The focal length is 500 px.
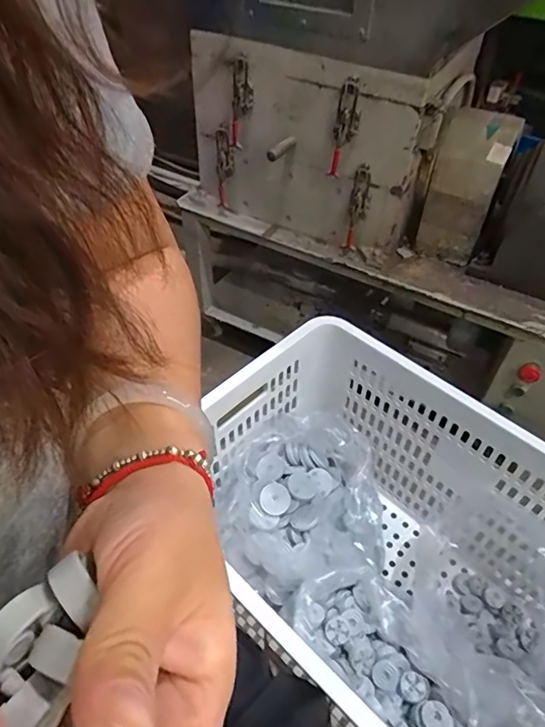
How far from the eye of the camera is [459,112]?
3.404 ft

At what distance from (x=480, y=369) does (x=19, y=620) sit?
1297 mm

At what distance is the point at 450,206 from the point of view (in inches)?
41.40

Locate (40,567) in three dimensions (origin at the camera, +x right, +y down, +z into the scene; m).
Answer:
(-0.101, 0.089, 0.220)

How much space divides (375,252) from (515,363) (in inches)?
14.92

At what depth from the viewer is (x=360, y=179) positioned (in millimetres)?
1005

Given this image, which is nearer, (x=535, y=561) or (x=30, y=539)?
(x=30, y=539)

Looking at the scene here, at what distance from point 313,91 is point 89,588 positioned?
0.986 meters

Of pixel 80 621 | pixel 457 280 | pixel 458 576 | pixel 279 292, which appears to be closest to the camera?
pixel 80 621

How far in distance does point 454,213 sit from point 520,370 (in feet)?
1.182

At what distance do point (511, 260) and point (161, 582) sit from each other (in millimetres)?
1164

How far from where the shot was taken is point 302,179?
1058 millimetres

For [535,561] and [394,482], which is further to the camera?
[394,482]

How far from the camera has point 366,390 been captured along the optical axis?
753mm

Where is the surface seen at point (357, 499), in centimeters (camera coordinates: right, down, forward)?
(12.3, 19.6, 73.0)

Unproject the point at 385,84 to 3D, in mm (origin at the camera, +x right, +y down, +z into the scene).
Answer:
(198, -489, 880)

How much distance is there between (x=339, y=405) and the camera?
0.808 metres

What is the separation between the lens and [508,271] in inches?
44.38

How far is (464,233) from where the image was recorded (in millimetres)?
1053

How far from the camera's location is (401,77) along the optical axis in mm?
856

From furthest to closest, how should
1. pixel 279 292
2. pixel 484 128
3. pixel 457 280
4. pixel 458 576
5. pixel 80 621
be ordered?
pixel 279 292, pixel 457 280, pixel 484 128, pixel 458 576, pixel 80 621

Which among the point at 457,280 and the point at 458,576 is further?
the point at 457,280

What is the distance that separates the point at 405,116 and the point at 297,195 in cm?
27.7
